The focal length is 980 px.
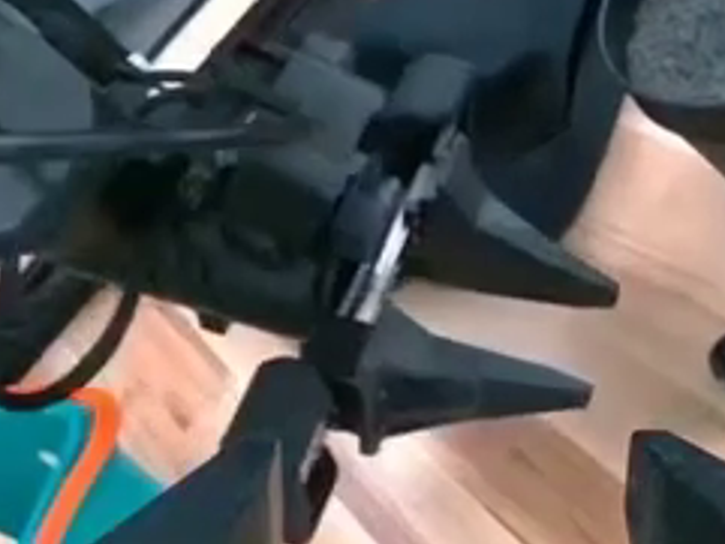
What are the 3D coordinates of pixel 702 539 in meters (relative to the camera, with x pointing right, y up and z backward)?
(0.030, -0.024, -0.084)

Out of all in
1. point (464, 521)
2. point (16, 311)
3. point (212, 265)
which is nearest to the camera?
point (212, 265)

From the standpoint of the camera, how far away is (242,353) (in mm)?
551

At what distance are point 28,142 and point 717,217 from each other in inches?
10.98

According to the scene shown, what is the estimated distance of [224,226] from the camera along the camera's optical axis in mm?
304

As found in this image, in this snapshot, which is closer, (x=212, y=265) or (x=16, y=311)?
(x=212, y=265)

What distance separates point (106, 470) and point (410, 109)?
213 mm

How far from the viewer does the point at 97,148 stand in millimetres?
279

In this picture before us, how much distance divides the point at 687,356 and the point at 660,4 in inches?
5.38

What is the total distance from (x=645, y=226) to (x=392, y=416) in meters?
0.178

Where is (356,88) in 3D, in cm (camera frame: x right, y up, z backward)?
(-0.2, 6.0, -32.5)

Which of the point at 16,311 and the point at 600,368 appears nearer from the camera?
the point at 600,368

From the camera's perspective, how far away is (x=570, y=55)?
18.75 inches

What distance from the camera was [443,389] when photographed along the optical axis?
0.306 metres

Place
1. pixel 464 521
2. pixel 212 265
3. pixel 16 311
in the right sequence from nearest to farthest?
pixel 212 265, pixel 464 521, pixel 16 311

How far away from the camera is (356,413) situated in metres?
0.311

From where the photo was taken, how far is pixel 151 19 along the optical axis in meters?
3.188

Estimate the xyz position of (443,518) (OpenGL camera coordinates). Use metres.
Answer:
(0.035, -0.104, -0.407)

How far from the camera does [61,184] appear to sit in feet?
0.919

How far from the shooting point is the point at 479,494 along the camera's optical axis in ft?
1.324

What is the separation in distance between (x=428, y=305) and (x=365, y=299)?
0.185 metres

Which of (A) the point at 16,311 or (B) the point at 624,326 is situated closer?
(B) the point at 624,326

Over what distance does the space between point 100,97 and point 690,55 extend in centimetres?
20.6
